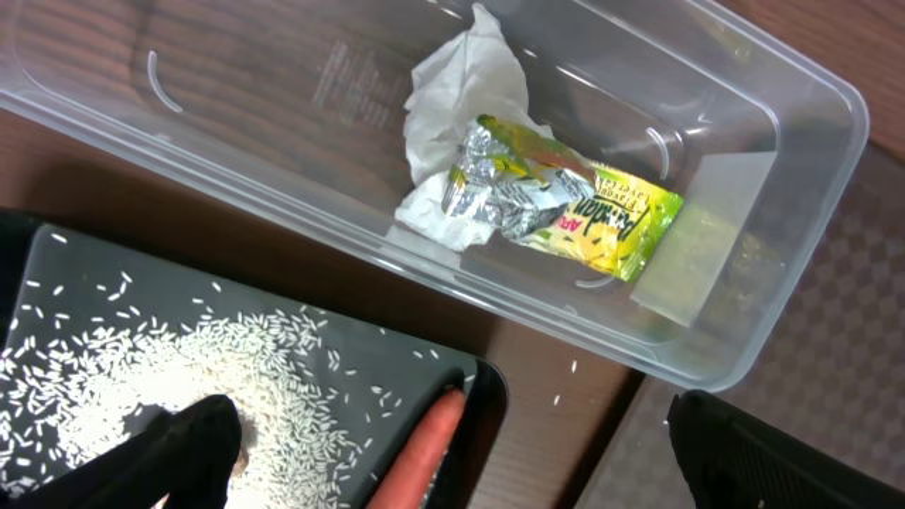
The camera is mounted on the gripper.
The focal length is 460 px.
Which is closer, the carrot or the black tray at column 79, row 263, to the gripper fingertips? carrot
